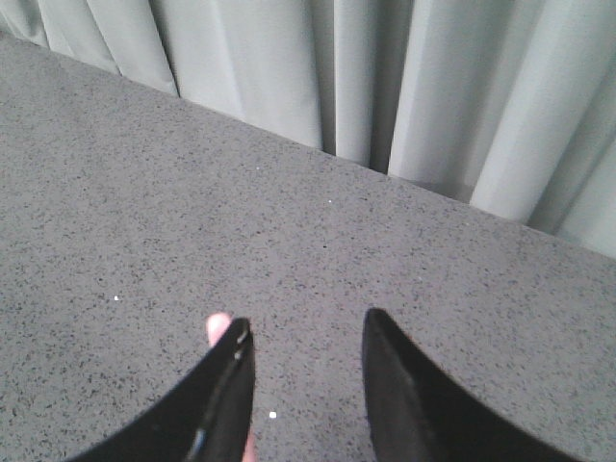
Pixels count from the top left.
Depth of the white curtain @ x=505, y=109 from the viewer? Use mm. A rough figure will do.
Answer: about 380 millimetres
